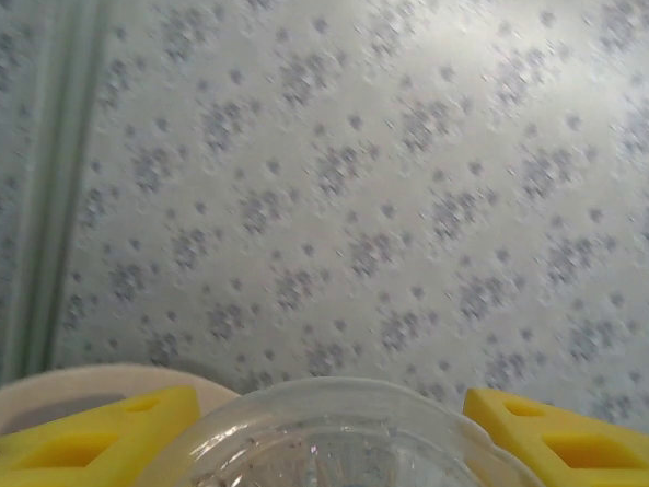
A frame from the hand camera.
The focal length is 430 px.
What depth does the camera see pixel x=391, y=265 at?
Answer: 16.6 in
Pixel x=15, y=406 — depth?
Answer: 11.6 in
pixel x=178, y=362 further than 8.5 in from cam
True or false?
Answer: true
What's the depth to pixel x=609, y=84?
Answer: 14.0 in
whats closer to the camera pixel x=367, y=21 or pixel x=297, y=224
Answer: pixel x=367, y=21
